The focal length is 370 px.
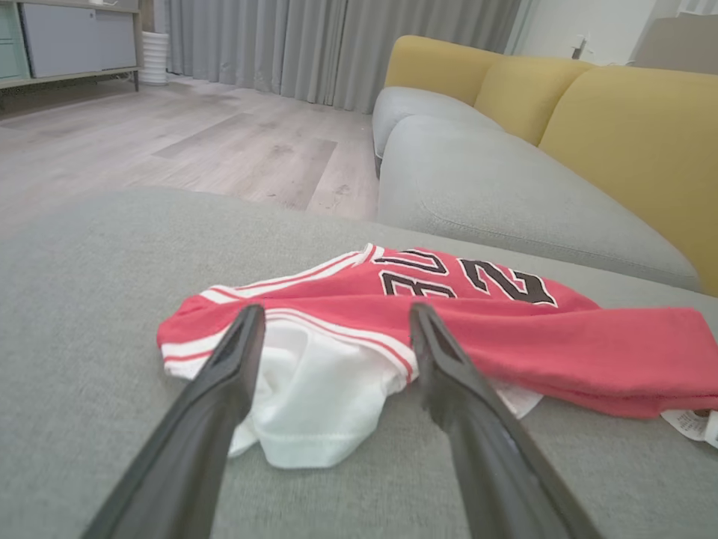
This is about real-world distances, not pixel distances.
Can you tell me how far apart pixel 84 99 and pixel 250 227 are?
2.470 meters

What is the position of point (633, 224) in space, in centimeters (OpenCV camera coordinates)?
(55.1, -8.9, 76.0)

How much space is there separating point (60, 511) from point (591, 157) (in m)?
1.440

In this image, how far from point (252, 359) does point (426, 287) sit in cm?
18.8

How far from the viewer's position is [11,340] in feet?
0.665

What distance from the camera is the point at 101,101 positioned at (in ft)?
6.951

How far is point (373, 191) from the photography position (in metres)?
1.678

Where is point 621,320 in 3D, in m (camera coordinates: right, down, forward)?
(0.193, 0.038, 0.275)

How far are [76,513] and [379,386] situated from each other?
148 mm

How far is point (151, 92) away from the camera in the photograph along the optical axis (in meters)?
2.567

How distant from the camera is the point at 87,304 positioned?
0.238 metres

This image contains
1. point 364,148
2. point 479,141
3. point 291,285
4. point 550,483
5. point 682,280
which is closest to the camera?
point 550,483

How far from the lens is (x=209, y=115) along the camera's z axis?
2303 millimetres

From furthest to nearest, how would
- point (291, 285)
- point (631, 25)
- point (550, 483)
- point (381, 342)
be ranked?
point (631, 25), point (291, 285), point (381, 342), point (550, 483)

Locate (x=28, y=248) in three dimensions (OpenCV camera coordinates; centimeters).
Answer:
(-28.2, -1.9, 28.7)

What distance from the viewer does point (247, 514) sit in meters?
0.155

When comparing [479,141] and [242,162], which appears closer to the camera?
[479,141]

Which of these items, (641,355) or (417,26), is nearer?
(641,355)

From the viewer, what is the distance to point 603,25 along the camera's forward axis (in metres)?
1.849

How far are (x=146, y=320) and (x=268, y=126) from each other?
2.339 m

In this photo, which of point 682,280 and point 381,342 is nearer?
point 381,342

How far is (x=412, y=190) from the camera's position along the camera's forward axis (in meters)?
0.765

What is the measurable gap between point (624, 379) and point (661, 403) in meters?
0.038
